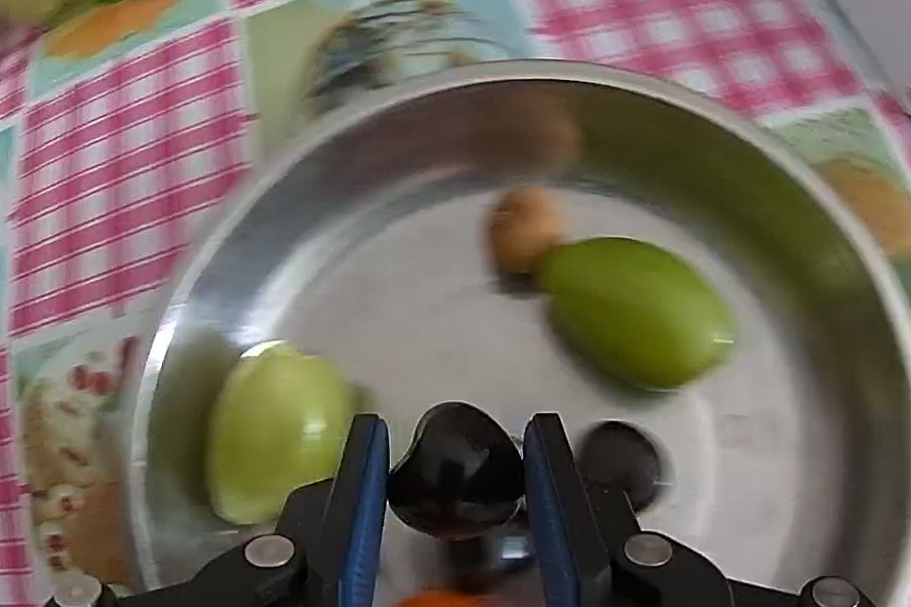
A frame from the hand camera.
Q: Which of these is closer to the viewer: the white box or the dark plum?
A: the dark plum
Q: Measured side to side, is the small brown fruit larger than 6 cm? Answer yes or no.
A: no
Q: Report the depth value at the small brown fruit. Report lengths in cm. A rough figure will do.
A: about 18 cm
